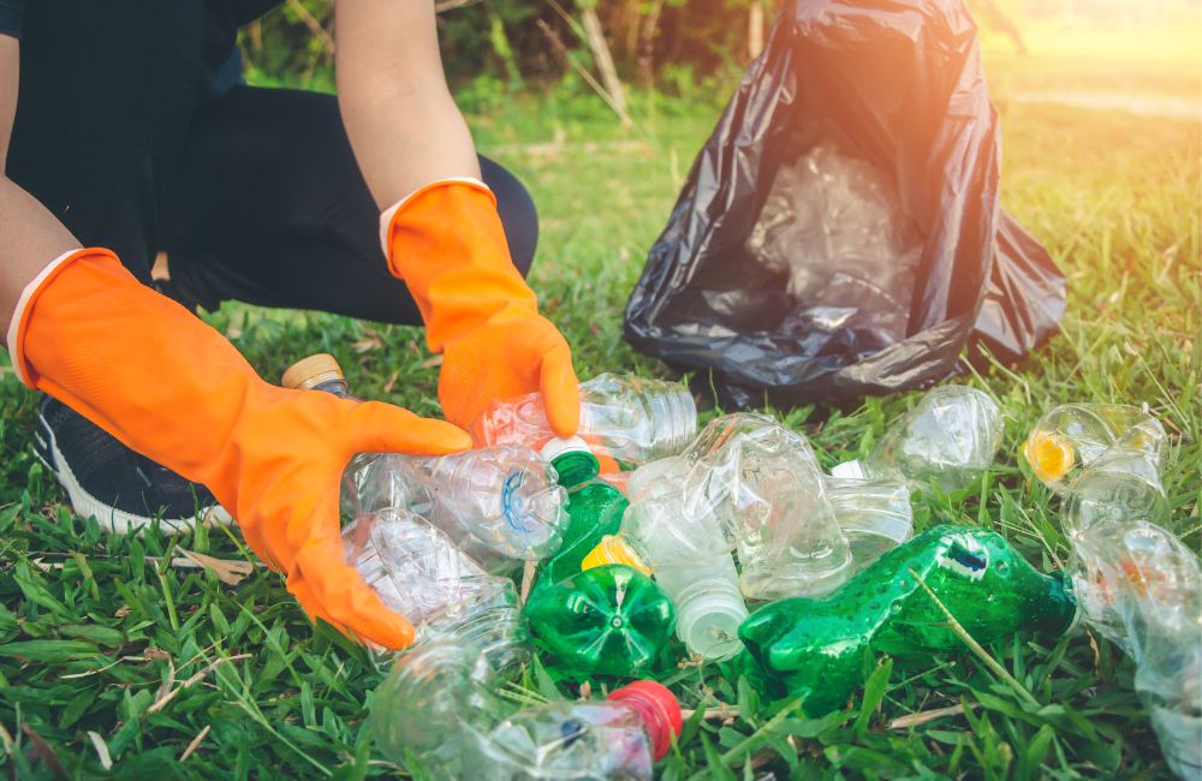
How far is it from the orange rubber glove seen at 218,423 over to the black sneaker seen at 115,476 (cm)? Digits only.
19.0

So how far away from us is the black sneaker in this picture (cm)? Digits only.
85.9

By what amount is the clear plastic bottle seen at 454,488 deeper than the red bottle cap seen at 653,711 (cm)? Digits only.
15.8

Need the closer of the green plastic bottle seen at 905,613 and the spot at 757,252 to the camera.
green plastic bottle seen at 905,613

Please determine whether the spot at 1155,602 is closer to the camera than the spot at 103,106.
yes

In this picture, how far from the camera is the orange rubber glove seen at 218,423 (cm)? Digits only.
71.3

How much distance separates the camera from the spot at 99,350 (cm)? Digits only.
70.2

